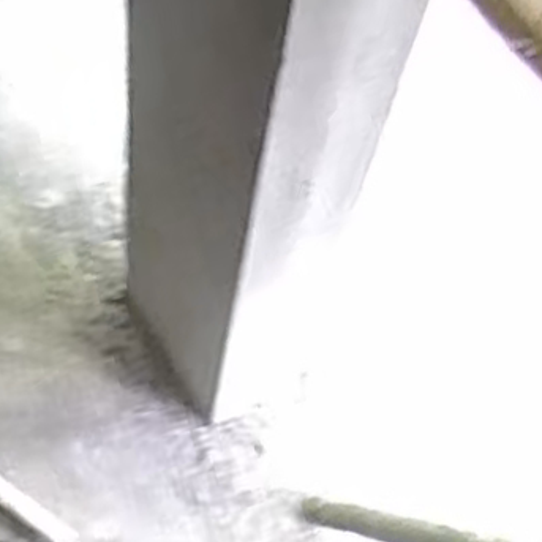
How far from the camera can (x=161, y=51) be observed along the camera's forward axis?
3.822ft

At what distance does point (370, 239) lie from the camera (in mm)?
1780

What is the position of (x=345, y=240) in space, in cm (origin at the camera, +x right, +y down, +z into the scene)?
(11.6, -4.9, 175.6)

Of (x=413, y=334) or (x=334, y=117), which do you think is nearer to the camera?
(x=334, y=117)

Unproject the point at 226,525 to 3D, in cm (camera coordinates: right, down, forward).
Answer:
(-6.5, 36.2, 160.7)

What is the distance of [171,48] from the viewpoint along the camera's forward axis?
115.9 cm

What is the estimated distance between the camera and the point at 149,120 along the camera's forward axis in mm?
1231

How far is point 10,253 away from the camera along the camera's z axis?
1.790 meters

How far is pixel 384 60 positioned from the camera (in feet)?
3.192

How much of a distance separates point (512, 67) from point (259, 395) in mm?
805

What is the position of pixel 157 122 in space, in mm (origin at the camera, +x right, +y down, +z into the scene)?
(-129, -169, 1235)

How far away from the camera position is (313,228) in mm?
1207

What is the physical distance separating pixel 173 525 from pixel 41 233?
1.723ft

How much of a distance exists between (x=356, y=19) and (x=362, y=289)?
2.913ft

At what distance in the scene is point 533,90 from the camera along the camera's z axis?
2.012 meters

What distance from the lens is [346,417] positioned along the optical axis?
168.4 centimetres

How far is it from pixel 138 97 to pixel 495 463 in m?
0.835

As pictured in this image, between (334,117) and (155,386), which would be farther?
(155,386)

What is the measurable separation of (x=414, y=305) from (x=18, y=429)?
0.643m

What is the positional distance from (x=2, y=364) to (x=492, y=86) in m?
1.003
